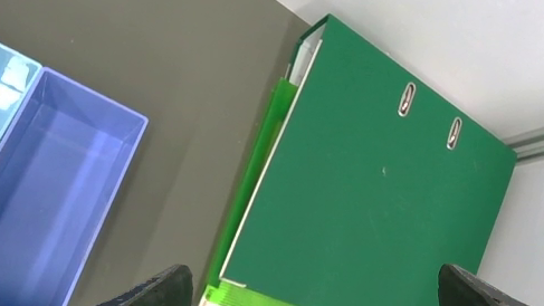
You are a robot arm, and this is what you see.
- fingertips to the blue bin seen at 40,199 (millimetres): 293
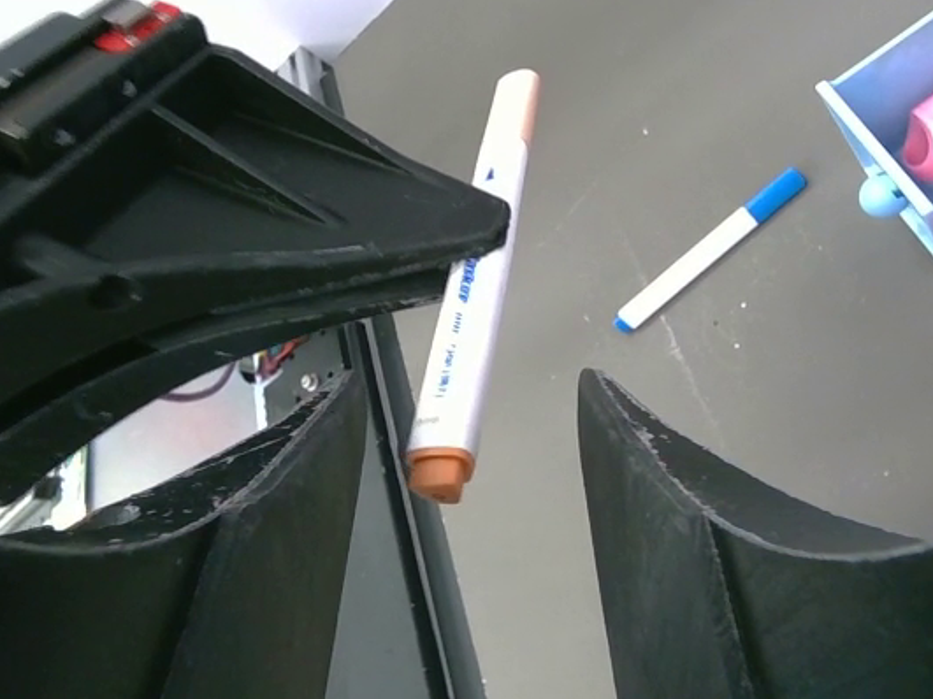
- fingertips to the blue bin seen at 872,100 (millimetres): 237
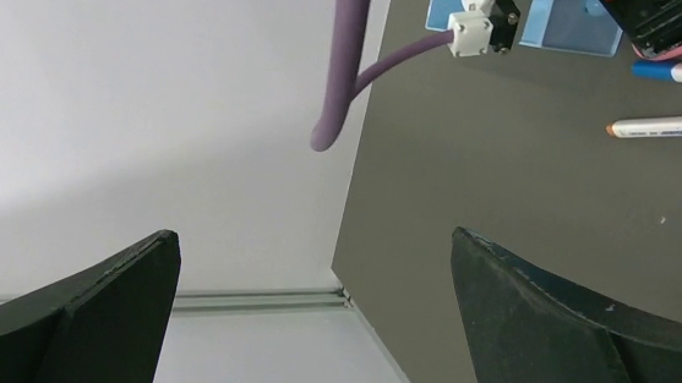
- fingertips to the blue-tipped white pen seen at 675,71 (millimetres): 312
